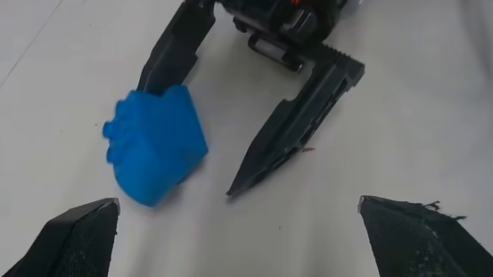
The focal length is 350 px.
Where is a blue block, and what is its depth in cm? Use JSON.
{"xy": [154, 134], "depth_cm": 16.6}
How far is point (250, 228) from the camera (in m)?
0.171
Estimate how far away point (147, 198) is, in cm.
16.8
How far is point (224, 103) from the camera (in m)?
0.208
